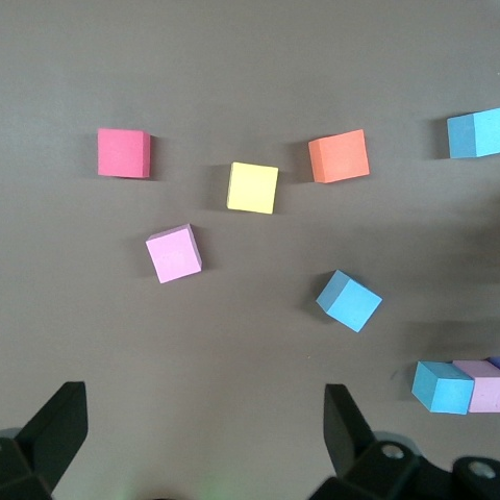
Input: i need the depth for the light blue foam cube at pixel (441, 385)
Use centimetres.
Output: 62.1
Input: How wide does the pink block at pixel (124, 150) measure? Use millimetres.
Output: 65
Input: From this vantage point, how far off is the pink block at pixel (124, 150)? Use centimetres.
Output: 52.5
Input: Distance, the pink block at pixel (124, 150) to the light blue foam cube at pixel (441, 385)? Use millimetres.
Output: 583
